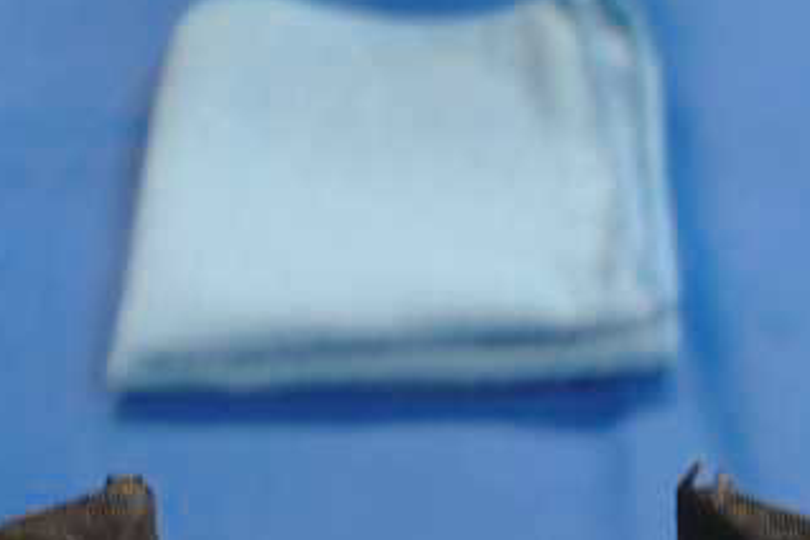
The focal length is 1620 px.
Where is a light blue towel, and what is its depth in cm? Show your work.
Pixel: (396, 192)
Edges: (136, 195), (666, 175)
Size in the image = √((666 - 136)² + (195 - 175)²) = 530 px
True size ≈ 14.7 cm
Depth = focal length · true size / size in the image = 1620 · 14.7 / 530 = 44.9 cm
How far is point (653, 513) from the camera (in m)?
0.393
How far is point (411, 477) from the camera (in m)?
0.404
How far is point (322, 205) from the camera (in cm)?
44.1
